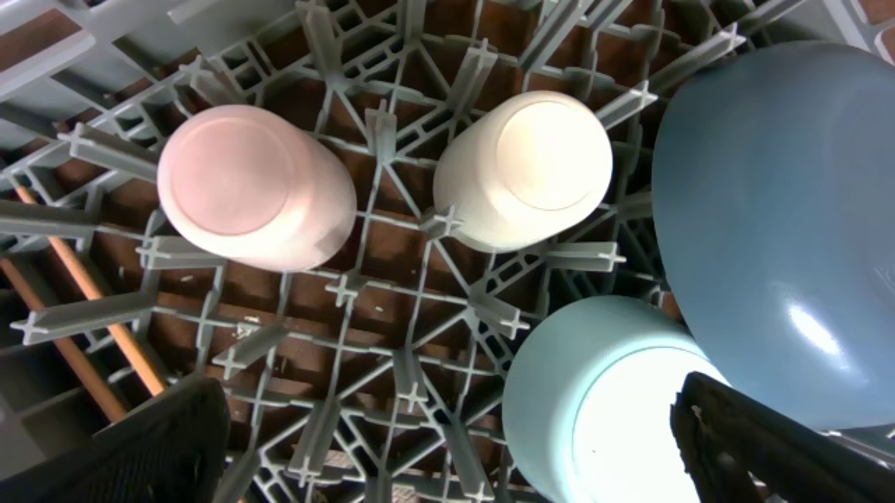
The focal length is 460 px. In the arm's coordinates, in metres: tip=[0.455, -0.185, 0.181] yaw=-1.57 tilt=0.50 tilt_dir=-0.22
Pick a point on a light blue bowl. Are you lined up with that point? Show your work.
Light blue bowl: at (775, 154)
Where the gripper would land: (409, 327)
Gap right in the image ≈ 0.146 m
Gap up in the image ≈ 0.080 m
Image right, in the arm's axes = (cos(yaw), sin(yaw)) = (cos(-1.57), sin(-1.57)) = (0.001, -1.000)
Image up, in the arm's axes = (-sin(yaw), cos(yaw)) = (1.000, 0.001)
Move = gap right · image right + gap up · image up = 0.146 · (0.001, -1.000) + 0.080 · (1.000, 0.001) = (0.080, -0.146) m
Target = tip + move = (0.455, -0.185) + (0.080, -0.146) = (0.535, -0.331) m
Length of the move = √(0.080² + (-0.146)²) = 0.166 m
Lined up (within 0.02 m)? 0.166 ≥ 0.02, so no
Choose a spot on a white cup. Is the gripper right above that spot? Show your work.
White cup: at (523, 173)
Where the gripper would land: (409, 327)
Gap right in the image ≈ 0.040 m
Gap up in the image ≈ 0.069 m
Image right, in the arm's axes = (cos(yaw), sin(yaw)) = (cos(-1.57), sin(-1.57)) = (0.001, -1.000)
Image up, in the arm's axes = (-sin(yaw), cos(yaw)) = (1.000, 0.001)
Move = gap right · image right + gap up · image up = 0.040 · (0.001, -1.000) + 0.069 · (1.000, 0.001) = (0.069, -0.040) m
Target = tip + move = (0.455, -0.185) + (0.069, -0.040) = (0.524, -0.225) m
Length of the move = √(0.069² + (-0.040)²) = 0.080 m
Lined up (within 0.02 m)? 0.080 ≥ 0.02, so no
